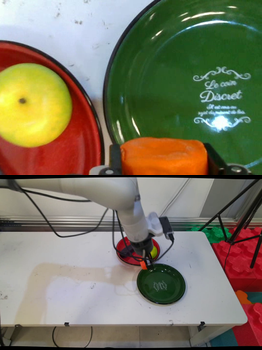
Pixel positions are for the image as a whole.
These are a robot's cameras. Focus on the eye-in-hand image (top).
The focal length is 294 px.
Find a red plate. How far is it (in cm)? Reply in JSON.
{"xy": [72, 152], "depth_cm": 33.1}
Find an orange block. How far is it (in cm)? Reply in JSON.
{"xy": [164, 170], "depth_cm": 15.5}
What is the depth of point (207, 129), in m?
0.305
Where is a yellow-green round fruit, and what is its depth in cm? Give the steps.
Location: (28, 104)
Edges: (4, 69), (52, 141)
Span in the image = √((52 - 4)² + (141 - 69)²) = 87 px
Physical span ≈ 8.0 cm
Distance from the camera = focal length · physical span / span in the image = 294 · 8.0 / 87 = 27.0 cm
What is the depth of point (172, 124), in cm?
31.1
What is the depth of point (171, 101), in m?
0.312
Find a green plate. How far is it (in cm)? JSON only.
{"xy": [179, 48], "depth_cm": 31.0}
